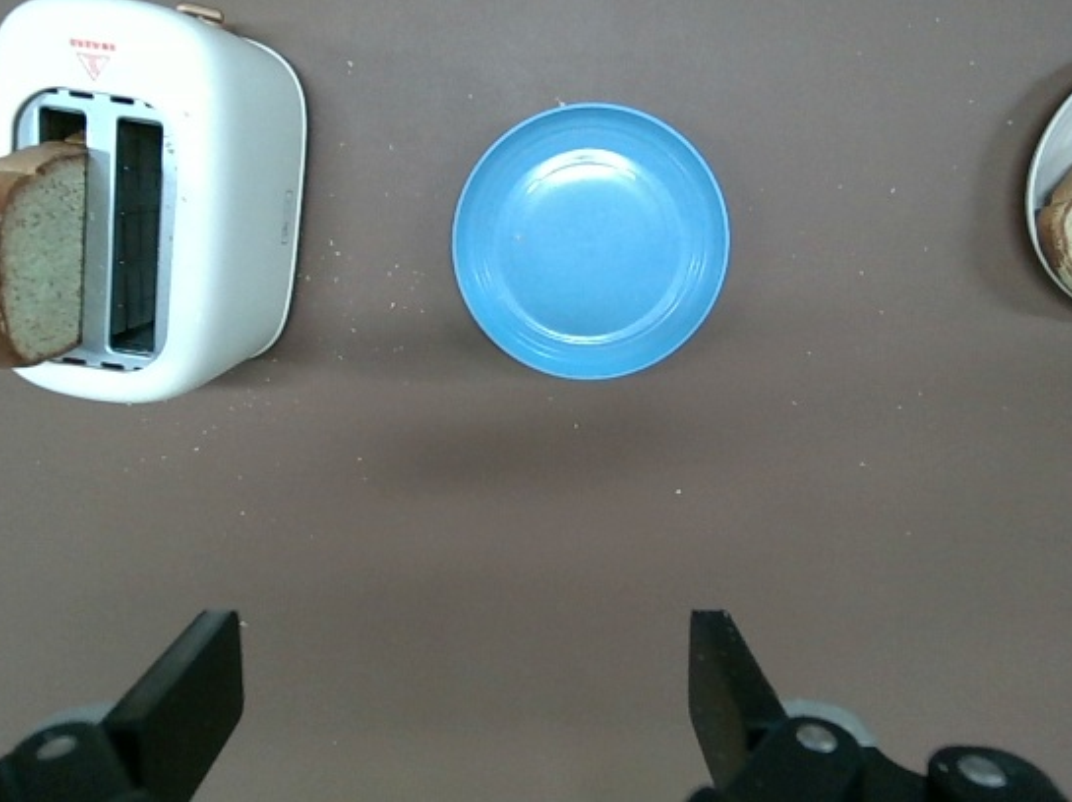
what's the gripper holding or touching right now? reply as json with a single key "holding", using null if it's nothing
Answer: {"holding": null}
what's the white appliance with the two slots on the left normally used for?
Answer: it's normally used for toasting slices of bread.
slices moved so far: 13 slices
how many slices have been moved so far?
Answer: 13 slices have been moved so far.
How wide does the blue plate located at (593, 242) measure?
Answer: About 0.199 metres across.
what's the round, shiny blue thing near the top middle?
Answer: it's a blue plate.
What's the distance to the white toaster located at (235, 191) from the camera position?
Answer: Close to 0.429 metres.
